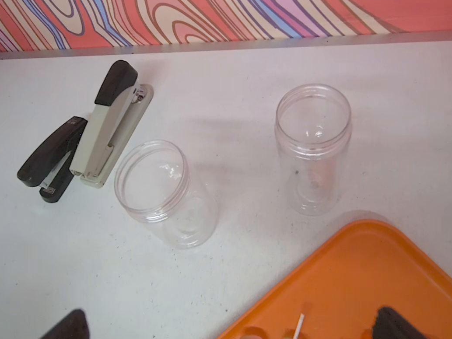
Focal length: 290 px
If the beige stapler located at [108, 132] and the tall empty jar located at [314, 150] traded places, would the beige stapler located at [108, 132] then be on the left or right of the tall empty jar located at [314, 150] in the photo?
right
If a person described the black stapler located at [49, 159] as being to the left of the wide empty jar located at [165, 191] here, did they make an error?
no
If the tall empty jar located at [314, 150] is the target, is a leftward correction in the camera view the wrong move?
yes
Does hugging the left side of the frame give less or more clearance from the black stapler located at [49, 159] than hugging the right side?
less
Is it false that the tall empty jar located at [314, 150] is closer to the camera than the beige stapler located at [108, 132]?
no
